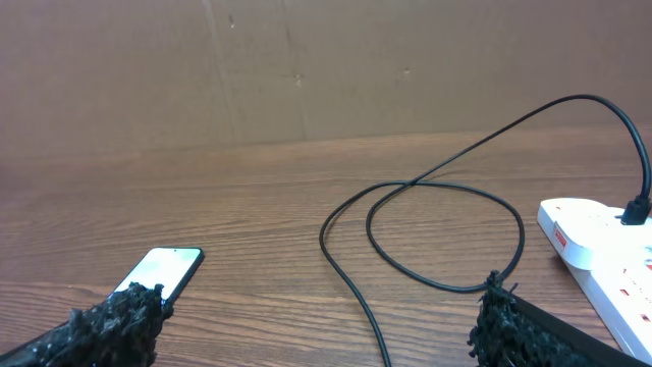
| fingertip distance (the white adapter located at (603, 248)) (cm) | 28 |
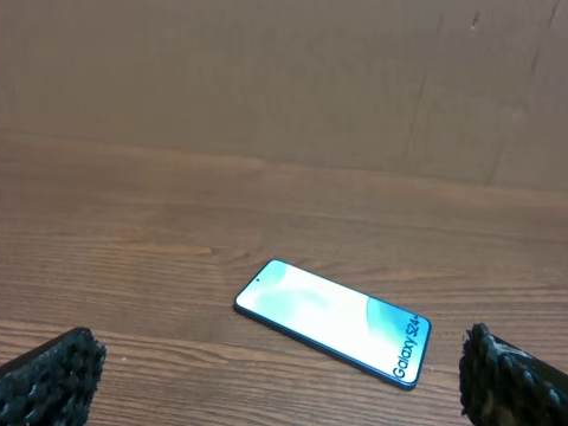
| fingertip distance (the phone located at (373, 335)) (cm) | 24 |
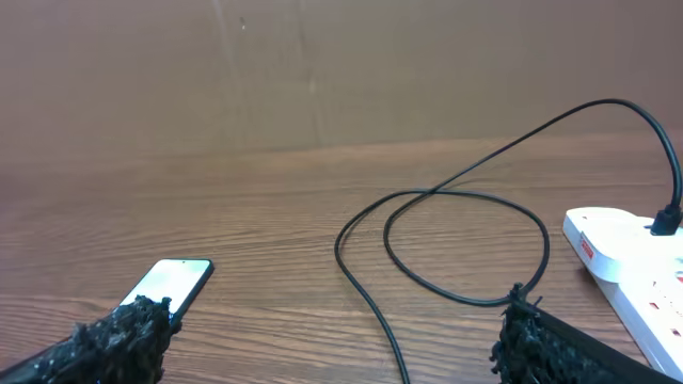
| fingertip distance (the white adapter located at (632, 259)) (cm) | 28 |
